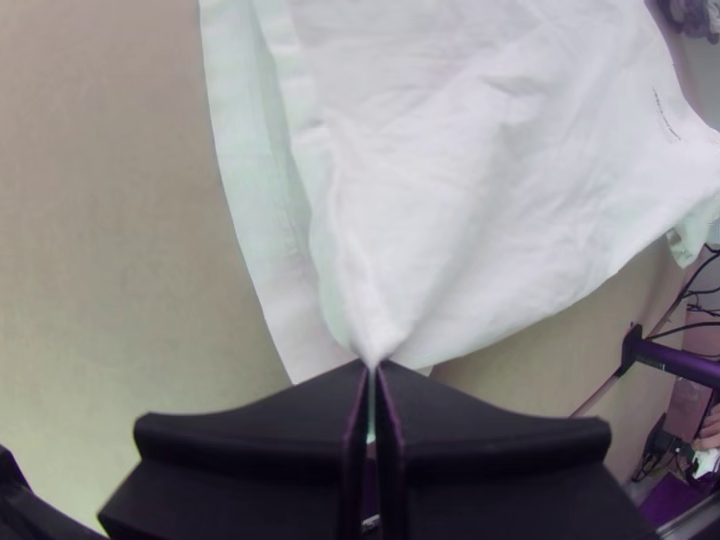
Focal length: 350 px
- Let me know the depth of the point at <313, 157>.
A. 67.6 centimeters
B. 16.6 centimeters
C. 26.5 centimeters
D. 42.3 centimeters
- B. 16.6 centimeters
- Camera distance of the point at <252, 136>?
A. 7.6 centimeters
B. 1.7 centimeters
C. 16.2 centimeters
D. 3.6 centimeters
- C. 16.2 centimeters
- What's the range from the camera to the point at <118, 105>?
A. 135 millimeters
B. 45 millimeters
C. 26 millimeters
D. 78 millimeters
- A. 135 millimeters
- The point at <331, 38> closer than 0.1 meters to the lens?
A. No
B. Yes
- A. No
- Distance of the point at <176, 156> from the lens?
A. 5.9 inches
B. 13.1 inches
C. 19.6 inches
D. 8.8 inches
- A. 5.9 inches
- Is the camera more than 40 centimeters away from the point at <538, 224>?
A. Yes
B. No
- B. No
